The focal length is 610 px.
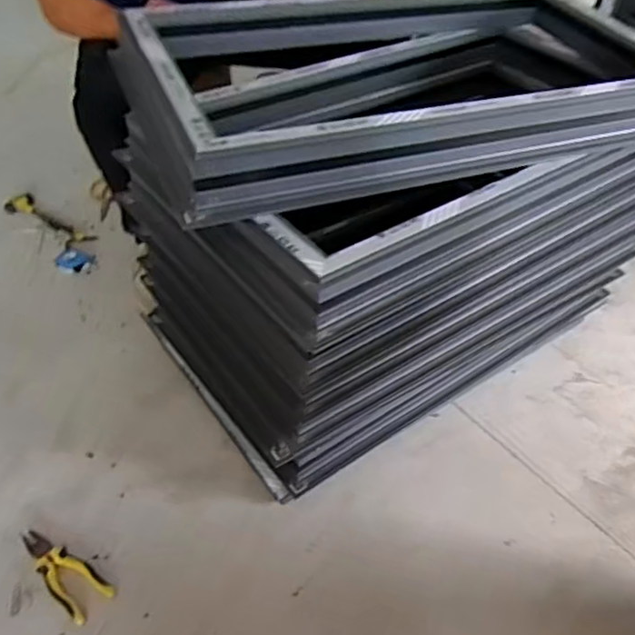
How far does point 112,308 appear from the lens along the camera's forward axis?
1.43 m

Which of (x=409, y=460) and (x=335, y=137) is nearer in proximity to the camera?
(x=335, y=137)

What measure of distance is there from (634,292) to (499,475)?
0.77 meters

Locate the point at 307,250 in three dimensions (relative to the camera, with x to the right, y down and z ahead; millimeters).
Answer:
(-11, -82, 765)

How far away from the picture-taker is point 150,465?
3.789 feet

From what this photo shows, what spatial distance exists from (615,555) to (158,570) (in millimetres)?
763

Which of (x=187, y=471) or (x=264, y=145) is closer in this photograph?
(x=264, y=145)

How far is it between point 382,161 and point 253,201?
0.20 meters

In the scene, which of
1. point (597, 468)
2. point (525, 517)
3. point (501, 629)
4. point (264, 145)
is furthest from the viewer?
point (597, 468)

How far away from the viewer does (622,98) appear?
94.4 cm

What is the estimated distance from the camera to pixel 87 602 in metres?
0.95

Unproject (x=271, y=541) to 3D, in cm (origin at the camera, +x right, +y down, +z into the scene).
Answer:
(-8.0, 39.1, 105.6)

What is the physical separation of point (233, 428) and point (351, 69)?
2.342ft

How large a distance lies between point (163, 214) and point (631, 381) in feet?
3.49

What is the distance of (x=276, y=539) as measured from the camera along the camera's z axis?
1.06m

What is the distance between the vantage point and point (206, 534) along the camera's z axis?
3.485ft

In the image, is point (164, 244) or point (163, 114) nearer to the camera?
point (163, 114)

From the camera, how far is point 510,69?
134.1 cm

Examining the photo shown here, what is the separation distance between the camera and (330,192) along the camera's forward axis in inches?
34.88

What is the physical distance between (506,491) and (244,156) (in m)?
0.76

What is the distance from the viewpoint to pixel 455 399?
4.202 ft

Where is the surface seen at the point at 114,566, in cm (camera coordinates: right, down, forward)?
(-33.0, 40.5, 100.0)

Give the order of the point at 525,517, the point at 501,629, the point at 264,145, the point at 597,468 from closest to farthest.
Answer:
the point at 264,145 < the point at 501,629 < the point at 525,517 < the point at 597,468
